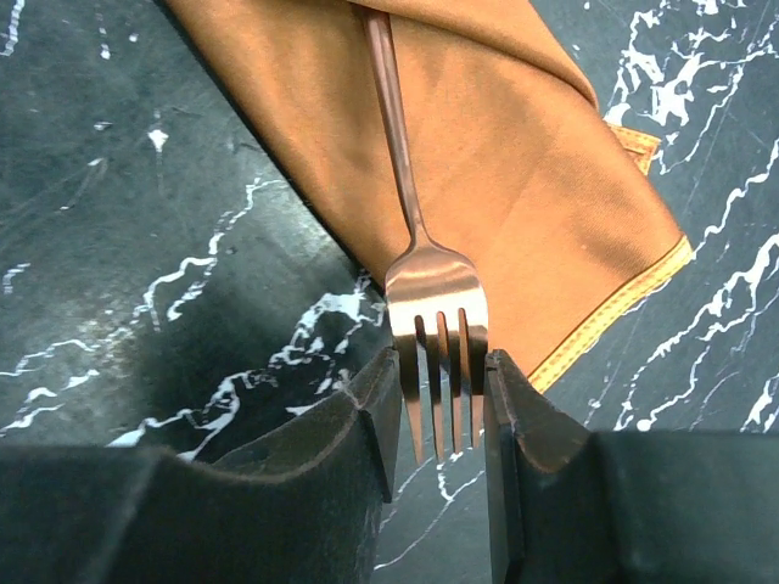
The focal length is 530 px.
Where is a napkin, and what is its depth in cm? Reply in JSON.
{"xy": [523, 183], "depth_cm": 17.5}
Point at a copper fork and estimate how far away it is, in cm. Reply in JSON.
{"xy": [436, 285], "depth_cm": 13.9}
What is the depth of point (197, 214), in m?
0.16
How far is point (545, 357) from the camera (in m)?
0.18
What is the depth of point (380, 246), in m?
0.17
